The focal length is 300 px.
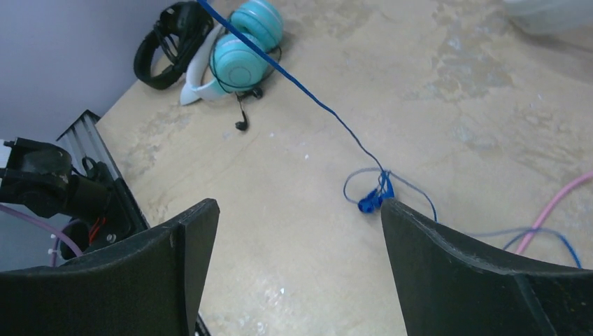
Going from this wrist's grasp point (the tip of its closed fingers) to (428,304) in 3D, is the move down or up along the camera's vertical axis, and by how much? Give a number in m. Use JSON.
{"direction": "down", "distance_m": 0.027}

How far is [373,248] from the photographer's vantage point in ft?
1.04

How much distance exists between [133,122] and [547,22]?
64.7 cm

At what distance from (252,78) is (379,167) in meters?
0.24

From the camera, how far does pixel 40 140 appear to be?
2.167ft

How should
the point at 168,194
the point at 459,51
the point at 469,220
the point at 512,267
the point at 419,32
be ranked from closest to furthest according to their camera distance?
the point at 512,267, the point at 469,220, the point at 459,51, the point at 419,32, the point at 168,194

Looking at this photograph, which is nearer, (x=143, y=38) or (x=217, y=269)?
(x=217, y=269)

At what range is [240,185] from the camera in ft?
1.38

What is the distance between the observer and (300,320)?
1.030 ft

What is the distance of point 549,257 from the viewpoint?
10.04 inches

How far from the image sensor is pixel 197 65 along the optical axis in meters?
0.55

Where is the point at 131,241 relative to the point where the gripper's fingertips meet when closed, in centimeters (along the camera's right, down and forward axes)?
(-5.1, 0.6, -5.7)

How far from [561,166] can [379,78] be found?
22.2 centimetres

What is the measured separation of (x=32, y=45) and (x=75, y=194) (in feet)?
1.12

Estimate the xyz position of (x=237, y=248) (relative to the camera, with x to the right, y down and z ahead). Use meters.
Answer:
(-0.082, 0.094, 0.382)

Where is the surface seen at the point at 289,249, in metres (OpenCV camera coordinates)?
(-0.015, 0.089, 0.353)

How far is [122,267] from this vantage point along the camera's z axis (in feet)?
0.23

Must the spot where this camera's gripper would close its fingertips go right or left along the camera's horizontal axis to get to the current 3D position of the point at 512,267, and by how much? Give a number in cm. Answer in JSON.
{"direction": "right", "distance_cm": 4.7}

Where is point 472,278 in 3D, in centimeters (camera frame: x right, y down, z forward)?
(4.0, 2.5, 7.1)

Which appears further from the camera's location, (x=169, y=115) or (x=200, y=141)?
(x=169, y=115)

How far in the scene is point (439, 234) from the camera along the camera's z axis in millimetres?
96

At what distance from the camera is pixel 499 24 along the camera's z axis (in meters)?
0.37

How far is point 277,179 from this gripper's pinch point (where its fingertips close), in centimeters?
25.4

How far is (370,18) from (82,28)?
1.834 feet

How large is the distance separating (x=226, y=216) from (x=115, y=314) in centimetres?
34.7

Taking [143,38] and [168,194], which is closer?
[168,194]

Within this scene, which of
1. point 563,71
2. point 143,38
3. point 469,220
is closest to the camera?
point 469,220
